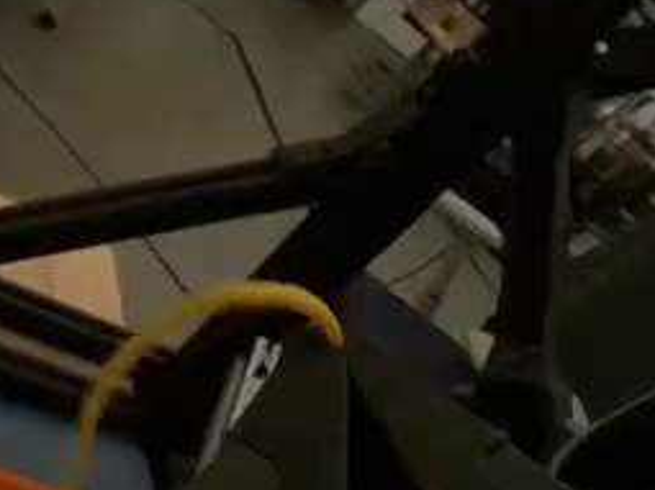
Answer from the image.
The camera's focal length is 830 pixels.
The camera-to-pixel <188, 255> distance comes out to 2.49 meters.
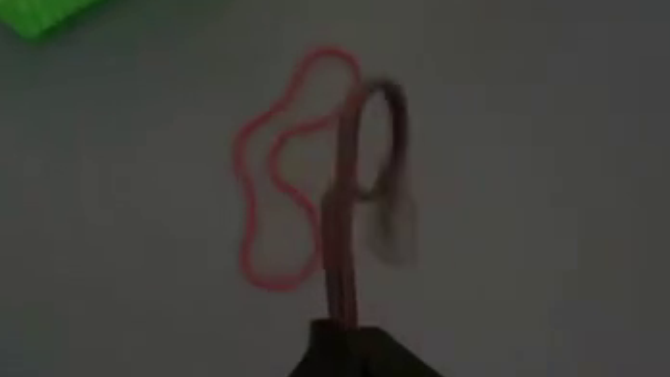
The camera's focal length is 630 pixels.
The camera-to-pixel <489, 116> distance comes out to 0.36 meters.
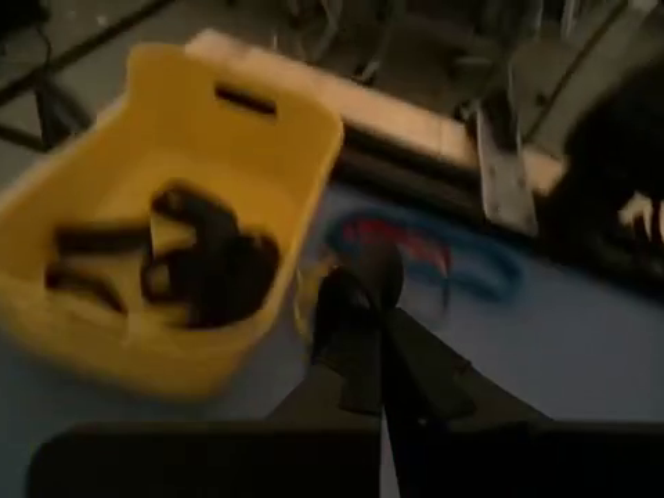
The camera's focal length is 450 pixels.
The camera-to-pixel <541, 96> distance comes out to 2.76 meters.
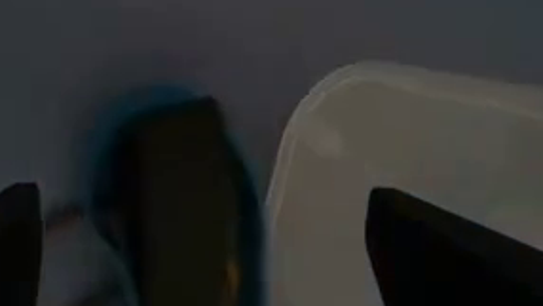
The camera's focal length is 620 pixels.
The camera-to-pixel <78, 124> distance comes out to 0.14 meters.
